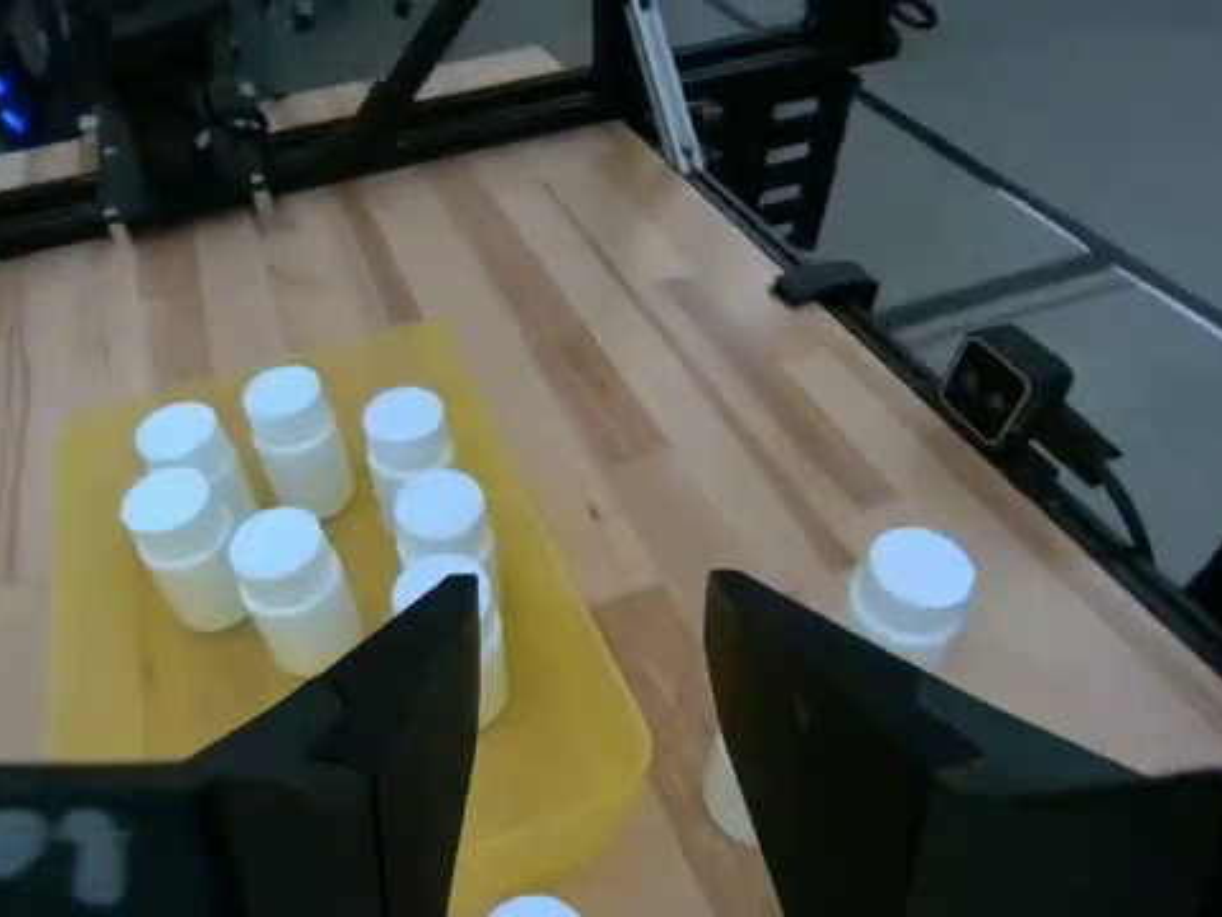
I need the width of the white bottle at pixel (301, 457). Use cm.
3.6 cm.
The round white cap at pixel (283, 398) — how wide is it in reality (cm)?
3.6 cm.
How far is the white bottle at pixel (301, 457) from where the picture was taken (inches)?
14.8 in.
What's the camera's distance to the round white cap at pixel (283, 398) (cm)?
37.1 cm.
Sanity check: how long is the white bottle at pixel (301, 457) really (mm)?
75 mm.
